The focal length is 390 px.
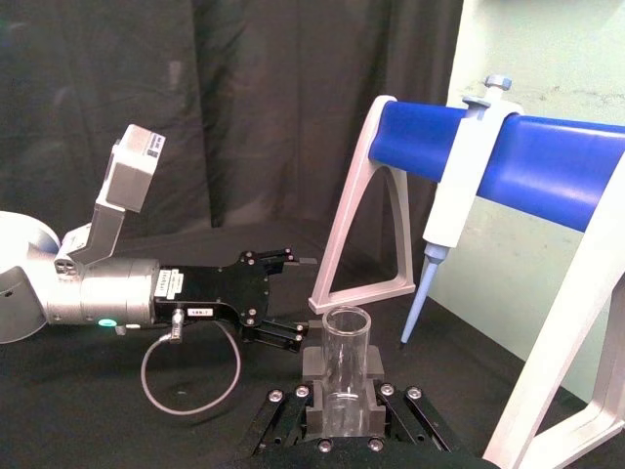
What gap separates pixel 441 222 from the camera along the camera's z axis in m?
0.31

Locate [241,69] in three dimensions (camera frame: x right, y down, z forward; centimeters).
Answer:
(-12.4, -29.3, 67.7)

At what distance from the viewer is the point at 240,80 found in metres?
0.68

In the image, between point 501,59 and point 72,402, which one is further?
point 501,59

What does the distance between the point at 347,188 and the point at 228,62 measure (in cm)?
36.1

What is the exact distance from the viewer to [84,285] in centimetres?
29.9

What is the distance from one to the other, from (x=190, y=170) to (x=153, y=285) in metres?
0.42

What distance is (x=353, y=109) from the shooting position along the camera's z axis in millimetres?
773

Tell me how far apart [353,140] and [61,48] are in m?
0.52

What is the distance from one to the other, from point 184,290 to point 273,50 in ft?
1.71

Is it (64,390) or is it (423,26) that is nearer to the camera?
(64,390)

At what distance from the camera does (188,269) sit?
345 millimetres

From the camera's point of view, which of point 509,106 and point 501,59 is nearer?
point 509,106

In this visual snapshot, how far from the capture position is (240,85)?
0.69 metres

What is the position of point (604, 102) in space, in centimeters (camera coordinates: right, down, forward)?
(44.4, -20.3, 58.0)

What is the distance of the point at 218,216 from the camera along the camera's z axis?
0.77 metres

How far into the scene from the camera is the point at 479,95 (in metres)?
0.76

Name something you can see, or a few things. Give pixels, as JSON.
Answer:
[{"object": "test tube", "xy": [349, 355]}]
